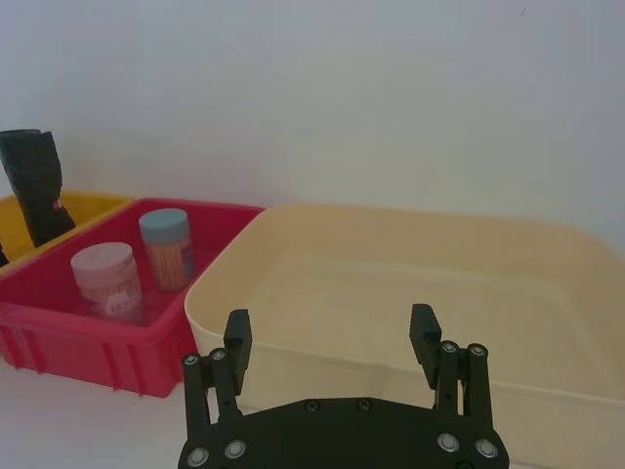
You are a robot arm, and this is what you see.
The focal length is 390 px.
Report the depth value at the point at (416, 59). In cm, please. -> around 33.1 centimetres
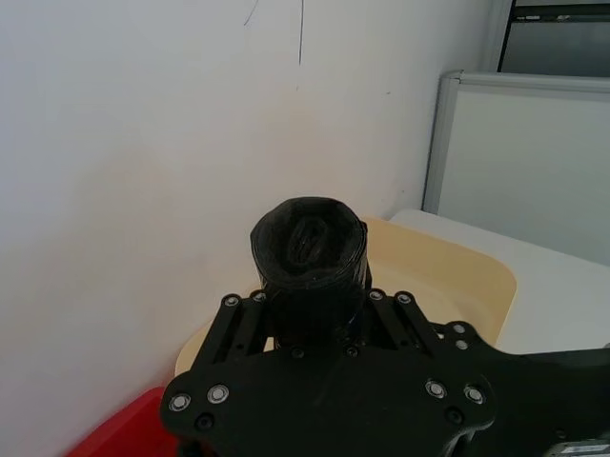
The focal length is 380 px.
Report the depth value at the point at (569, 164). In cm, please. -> around 66.2 centimetres
